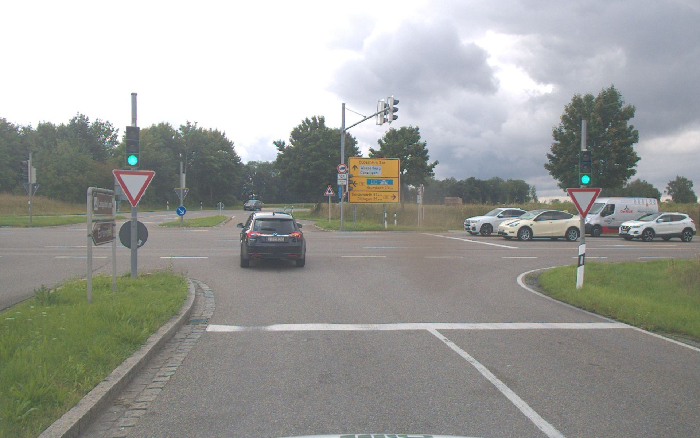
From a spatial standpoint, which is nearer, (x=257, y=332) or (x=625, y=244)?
(x=257, y=332)

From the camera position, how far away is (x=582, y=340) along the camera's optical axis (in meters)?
7.63

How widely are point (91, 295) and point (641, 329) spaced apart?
851 centimetres

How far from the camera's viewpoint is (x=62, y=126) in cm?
7970

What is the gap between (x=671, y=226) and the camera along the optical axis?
3352cm

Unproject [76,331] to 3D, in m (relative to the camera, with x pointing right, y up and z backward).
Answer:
(-3.04, -1.20, -6.42)

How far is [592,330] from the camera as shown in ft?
27.5

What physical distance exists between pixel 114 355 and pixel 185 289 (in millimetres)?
5151

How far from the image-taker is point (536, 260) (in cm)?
2062

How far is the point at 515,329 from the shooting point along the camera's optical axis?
8.41 meters

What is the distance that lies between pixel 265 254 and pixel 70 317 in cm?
852

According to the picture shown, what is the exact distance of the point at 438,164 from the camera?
186 feet

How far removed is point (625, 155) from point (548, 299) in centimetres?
4066

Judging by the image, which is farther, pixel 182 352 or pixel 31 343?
pixel 182 352

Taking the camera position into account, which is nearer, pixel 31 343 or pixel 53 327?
pixel 31 343

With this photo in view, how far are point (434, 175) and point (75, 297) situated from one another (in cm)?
4955

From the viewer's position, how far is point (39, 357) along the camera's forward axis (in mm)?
5293

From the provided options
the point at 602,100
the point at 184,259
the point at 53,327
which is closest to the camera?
the point at 53,327

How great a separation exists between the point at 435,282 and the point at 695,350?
7.23 m

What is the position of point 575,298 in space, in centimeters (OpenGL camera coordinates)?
(425, -152, -1140)

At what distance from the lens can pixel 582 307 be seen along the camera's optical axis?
35.2 feet

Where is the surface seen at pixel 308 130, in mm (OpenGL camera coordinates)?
(-5488, 9427, -68235)

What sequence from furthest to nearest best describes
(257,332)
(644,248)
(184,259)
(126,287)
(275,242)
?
(644,248) > (184,259) > (275,242) > (126,287) > (257,332)
